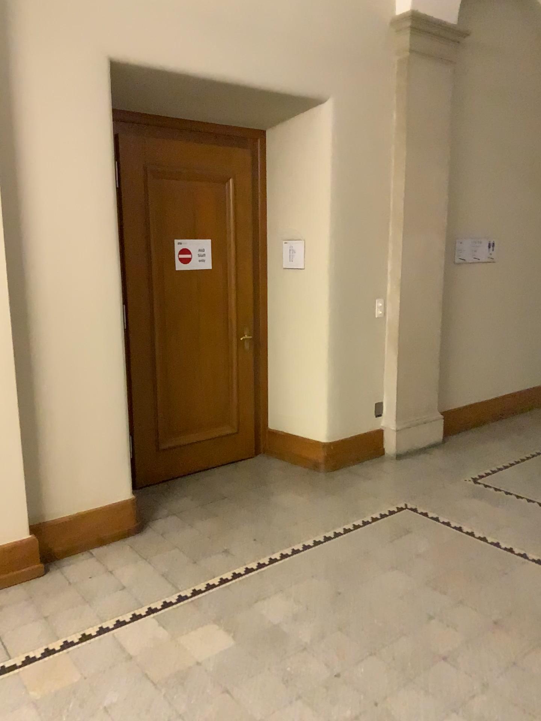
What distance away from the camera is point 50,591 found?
2.94m

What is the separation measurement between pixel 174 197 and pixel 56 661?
2856 millimetres

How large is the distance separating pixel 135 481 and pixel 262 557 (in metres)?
1.29

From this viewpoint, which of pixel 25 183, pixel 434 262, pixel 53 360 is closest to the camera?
pixel 25 183

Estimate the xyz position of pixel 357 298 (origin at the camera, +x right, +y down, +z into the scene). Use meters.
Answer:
(0.67, -0.41, 4.55)

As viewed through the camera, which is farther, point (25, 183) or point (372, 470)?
point (372, 470)

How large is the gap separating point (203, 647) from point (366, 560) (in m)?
1.08

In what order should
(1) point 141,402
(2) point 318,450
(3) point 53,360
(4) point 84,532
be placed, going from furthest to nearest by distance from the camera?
(2) point 318,450 → (1) point 141,402 → (4) point 84,532 → (3) point 53,360

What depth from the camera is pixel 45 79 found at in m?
2.93

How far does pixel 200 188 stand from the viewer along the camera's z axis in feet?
13.8

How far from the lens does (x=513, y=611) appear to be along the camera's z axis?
108 inches

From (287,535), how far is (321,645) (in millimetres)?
1002

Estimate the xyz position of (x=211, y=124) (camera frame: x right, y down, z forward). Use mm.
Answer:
(-405, -1596, 4164)

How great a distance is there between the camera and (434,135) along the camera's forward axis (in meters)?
4.63

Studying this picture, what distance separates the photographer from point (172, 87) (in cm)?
347

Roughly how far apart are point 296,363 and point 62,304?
1976mm

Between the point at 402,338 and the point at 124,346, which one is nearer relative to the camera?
the point at 124,346

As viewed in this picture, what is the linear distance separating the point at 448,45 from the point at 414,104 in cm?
63

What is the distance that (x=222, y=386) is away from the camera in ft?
15.0

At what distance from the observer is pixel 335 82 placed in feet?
13.4

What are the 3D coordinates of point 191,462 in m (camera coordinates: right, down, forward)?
(-0.58, 0.82, 4.46)

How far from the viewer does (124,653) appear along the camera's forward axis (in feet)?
8.13

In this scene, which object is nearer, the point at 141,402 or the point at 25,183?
the point at 25,183
